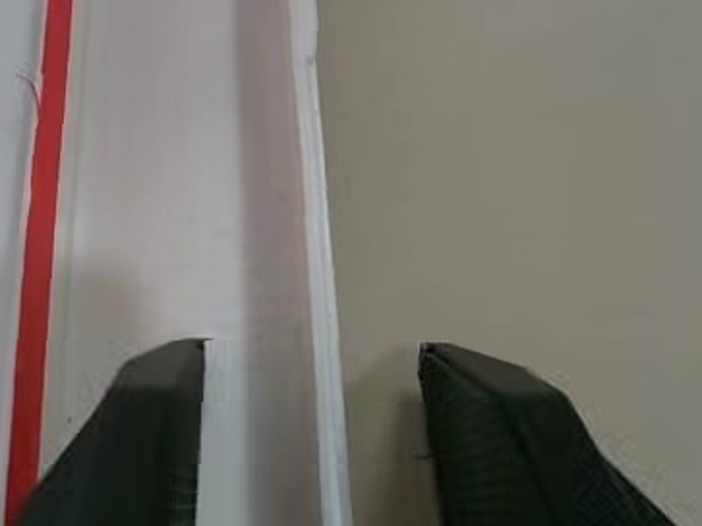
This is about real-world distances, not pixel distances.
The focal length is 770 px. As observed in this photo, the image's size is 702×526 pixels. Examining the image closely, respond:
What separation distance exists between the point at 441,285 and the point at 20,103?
2.99 inches

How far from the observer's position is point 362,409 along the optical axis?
0.348 feet

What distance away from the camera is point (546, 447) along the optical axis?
0.079m

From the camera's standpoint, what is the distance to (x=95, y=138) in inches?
4.88

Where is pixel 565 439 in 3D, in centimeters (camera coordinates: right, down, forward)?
(2.2, 1.8, 8.1)

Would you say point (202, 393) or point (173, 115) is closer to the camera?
point (202, 393)

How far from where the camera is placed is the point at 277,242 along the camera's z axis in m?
0.116

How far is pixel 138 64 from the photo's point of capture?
0.131m

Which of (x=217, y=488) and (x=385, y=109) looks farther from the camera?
(x=385, y=109)

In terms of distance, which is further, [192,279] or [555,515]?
[192,279]

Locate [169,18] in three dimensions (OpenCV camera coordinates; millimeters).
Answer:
(-32, -44, 135)

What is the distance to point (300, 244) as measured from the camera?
0.113 metres

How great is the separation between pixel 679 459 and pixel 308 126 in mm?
70

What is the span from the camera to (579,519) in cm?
7.0

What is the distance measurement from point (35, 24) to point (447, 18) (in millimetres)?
73

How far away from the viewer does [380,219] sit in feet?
0.401

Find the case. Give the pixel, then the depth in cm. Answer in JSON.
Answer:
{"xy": [325, 482], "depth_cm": 9.2}
